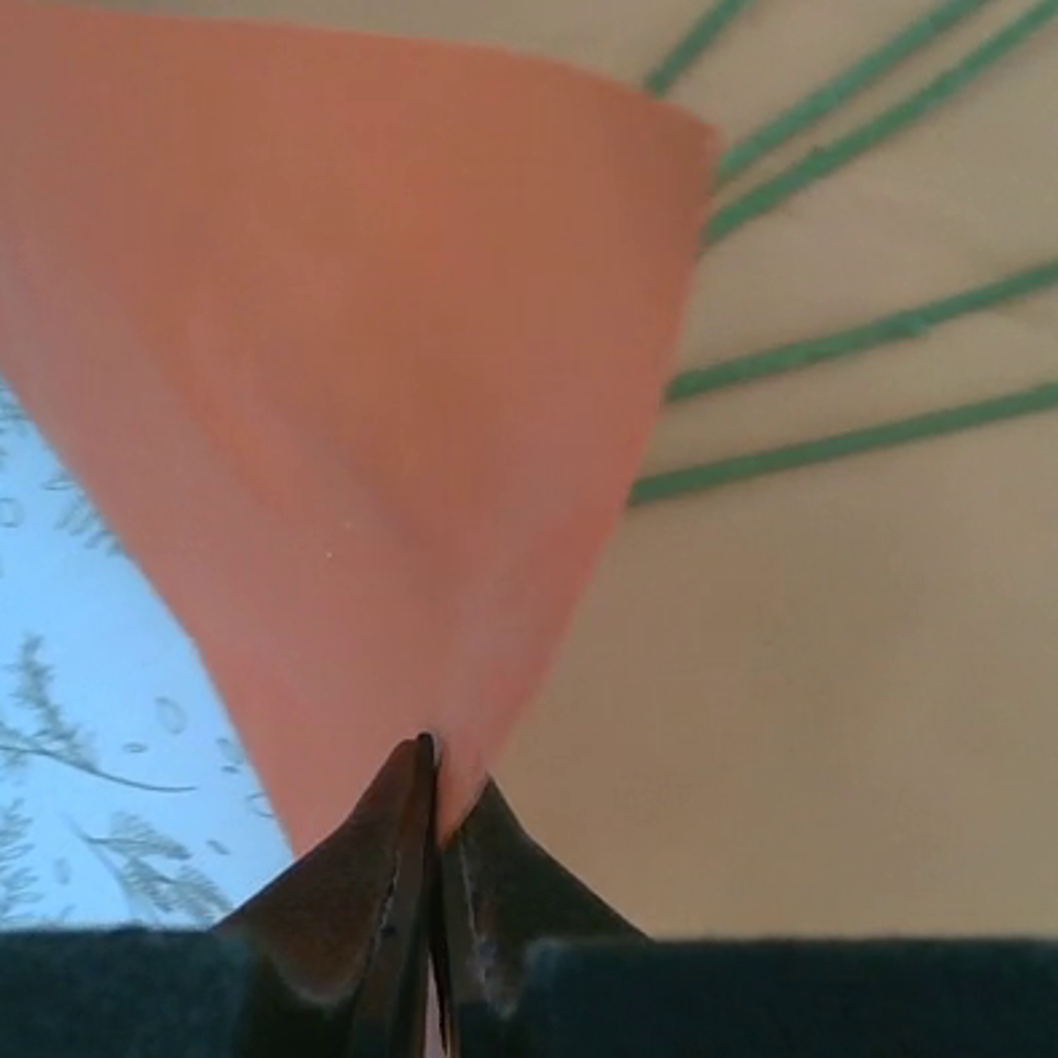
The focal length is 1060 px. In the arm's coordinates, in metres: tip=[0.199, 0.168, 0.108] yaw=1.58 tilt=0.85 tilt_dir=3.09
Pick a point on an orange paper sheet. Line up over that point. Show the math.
Orange paper sheet: pixel (330, 295)
Where the gripper would land: (413, 707)
Error right in the picture ≈ -0.020 m
Error up in the picture ≈ 0.096 m
Picture right, in the arm's axes = (cos(yaw), sin(yaw)) = (cos(1.58), sin(1.58)) = (-0.009, 1.000)
Picture up, in the arm's axes = (-sin(yaw), cos(yaw)) = (-1.000, -0.009)
Move = error right × picture right + error up × picture up = -0.020 × (-0.009, 1.000) + 0.096 × (-1.000, -0.009) = (-0.096, -0.021) m
New position = tip + move = (0.199, 0.168) + (-0.096, -0.021) = (0.103, 0.147) m
Distance to move = √((-0.096)² + (-0.021)²) = 0.098 m
Lined up before moving (within 0.02 m)? 0.098 ≥ 0.02, so no
